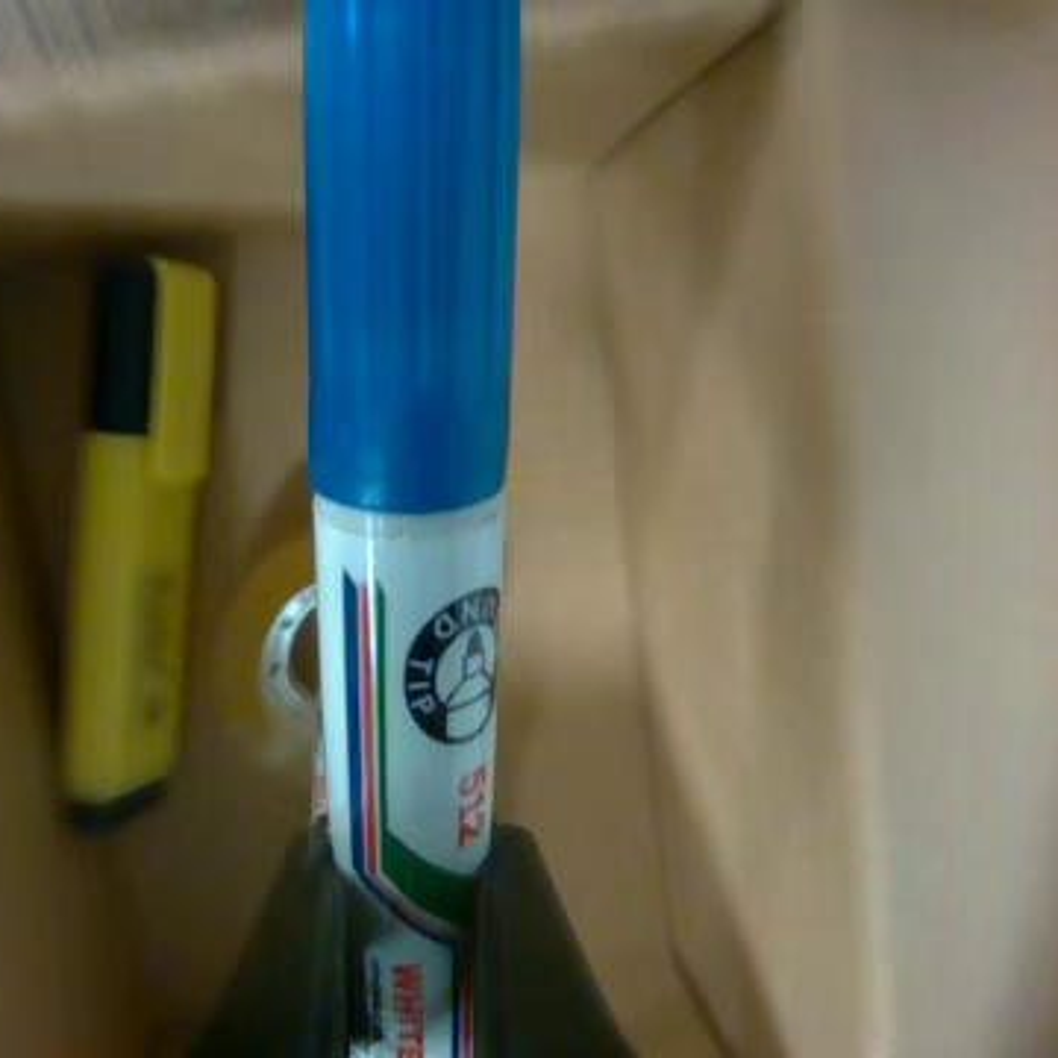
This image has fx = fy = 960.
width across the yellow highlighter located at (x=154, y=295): 24mm
